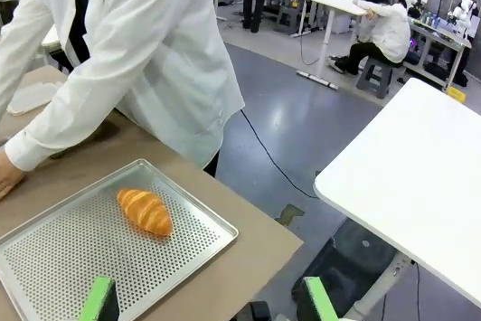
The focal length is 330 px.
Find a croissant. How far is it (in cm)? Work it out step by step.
Pixel: (146, 211)
Opposite edges: (130, 223), (162, 201)
Size in the image = √((162 − 130)² + (223 − 201)²) = 39 px
Actual size ≈ 7.5 cm
Distance = focal length × actual size / size in the image = 330 × 7.5 / 39 = 63.5 cm
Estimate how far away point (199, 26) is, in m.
0.639
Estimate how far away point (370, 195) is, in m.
0.724
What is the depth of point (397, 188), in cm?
75.1
